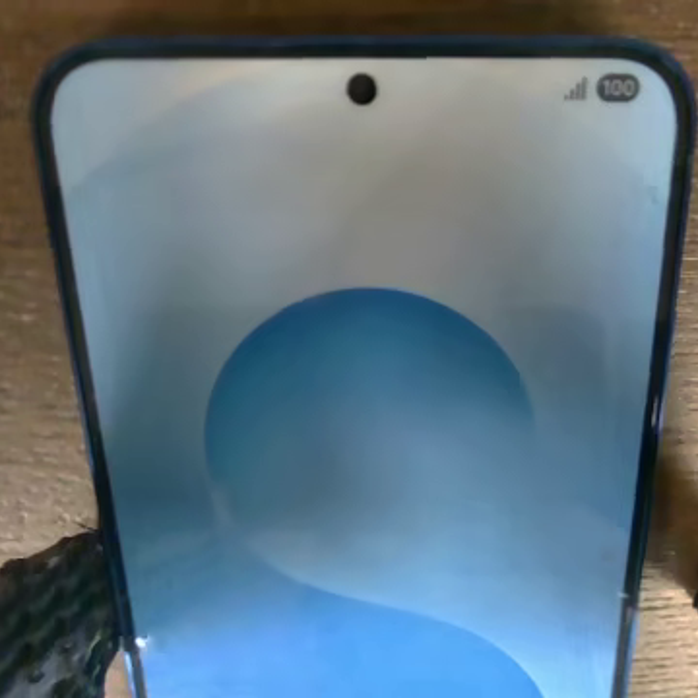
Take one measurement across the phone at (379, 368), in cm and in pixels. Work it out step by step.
Real span: about 7.4 cm
Endpoints: (76, 368), (666, 368)
Span in the image = 666 - 76 = 590 px
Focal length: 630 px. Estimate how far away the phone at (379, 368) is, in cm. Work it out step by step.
Depth = focal length * real span / span in the image = 630 * 7.4 / 590 = 7.9 cm
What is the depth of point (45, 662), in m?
0.08
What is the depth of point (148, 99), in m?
0.07
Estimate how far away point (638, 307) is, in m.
0.08
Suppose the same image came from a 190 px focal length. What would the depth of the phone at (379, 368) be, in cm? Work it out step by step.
Depth = focal length * real span / span in the image = 190 * 7.4 / 590 = 2.4 cm
